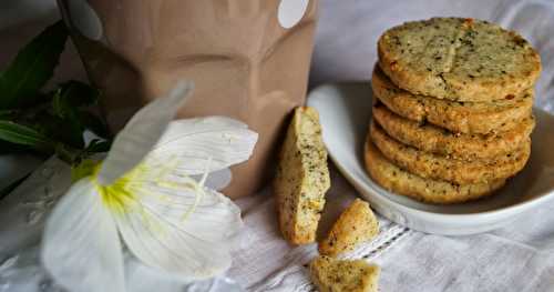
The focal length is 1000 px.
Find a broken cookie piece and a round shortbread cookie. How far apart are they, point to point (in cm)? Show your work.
Broken cookie piece: pixel (301, 178), depth ≈ 33.2 cm
Round shortbread cookie: pixel (458, 59), depth ≈ 33.9 cm
Offset in the image plane ≈ 6.6 cm
Depth offset = 33.9 - 33.2 = 0.7 cm
Total distance = √(offset in the image plane² + depth offset²) = √(6.6² + 0.7²) = 6.6 cm
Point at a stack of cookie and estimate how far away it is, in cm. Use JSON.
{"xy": [450, 109], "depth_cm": 32.8}
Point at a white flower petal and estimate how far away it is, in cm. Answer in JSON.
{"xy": [180, 229], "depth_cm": 29.9}
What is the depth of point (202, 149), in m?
0.31
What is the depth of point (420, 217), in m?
0.33
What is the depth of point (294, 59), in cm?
33.8
